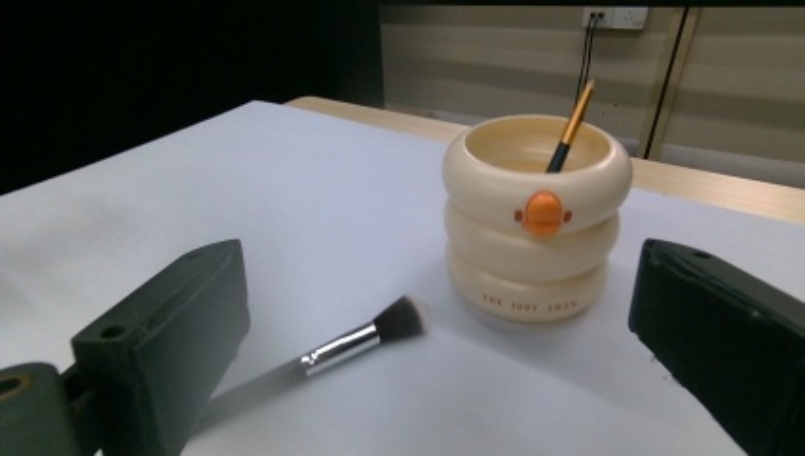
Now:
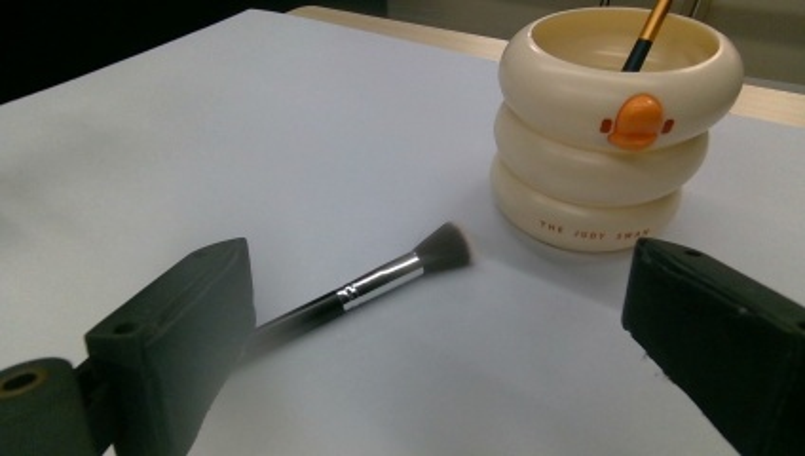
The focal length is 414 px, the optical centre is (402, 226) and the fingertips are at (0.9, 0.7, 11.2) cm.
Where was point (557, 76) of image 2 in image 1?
[482, 177]
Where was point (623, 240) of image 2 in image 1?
[555, 311]
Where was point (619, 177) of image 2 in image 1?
[541, 257]
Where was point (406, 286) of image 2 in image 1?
[364, 354]
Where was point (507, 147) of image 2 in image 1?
[455, 233]
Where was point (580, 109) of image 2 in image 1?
[502, 202]
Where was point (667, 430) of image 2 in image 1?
out of view
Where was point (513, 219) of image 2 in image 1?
[463, 292]
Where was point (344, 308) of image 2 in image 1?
[307, 374]
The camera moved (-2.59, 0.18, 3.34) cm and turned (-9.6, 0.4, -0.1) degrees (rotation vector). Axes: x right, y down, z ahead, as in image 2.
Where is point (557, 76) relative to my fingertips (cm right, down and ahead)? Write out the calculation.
Same point in image 1: (482, 177)
Lens distortion: small
With the camera's turn undone = (482, 177) rotated by (9.6, -0.4, 0.1) degrees = (482, 105)
Disparity in x = 482 - 557 = -75 px
Pixels from centre = 482 - 402 = 80 px
Depth = (focal length * move right - pixels from centre * move ahead) / disparity = (414 * (-2.59) - 80 * 3.34) / (-75) = (-1072.26 - 267.2) / (-75) = -1339.46 / (-75) = 17.9 cm
Right of the camera = (x - centre x) * depth / focal length = (557 - 402) * 17.9 / 414 = 6.7 cm
Down from the camera = (y - centre y) * depth / focal length = (76 - 226) * 17.9 / 414 = -6.5 cm
From the fingertips = (right, down, depth) - fingertips = (6.7, -6.5, 17.9) - (0.9, 0.7, 11.2) = (5.8, -7.2, 6.7) cm
Would closing now pinch that exact spot? no
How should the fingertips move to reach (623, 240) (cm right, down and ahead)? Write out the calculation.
Same point in image 1: (555, 311)
Lens distortion: small
With the camera's turn undone = (555, 311) rotated by (9.6, -0.4, 0.1) degrees = (549, 241)
Disparity in x = 549 - 623 = -74 px
Pixels from centre = 549 - 402 = 147 px
Depth = (focal length * move right - pixels from centre * move ahead) / disparity = (414 * (-2.59) - 147 * 3.34) / (-74) = (-1072.26 - 490.98) / (-74) = -1563.24 / (-74) = 21.1 cm
Right of the camera = (x - centre x) * depth / focal length = (623 - 402) * 21.1 / 414 = 11.3 cm
Down from the camera = (y - centre y) * depth / focal length = (240 - 226) * 21.1 / 414 = 0.7 cm
From the fingertips = (right, down, depth) - fingertips = (11.3, 0.7, 21.1) - (0.9, 0.7, 11.2) = (10.4, 0.0, 9.9) cm
Would closing now pinch that exact spot? no
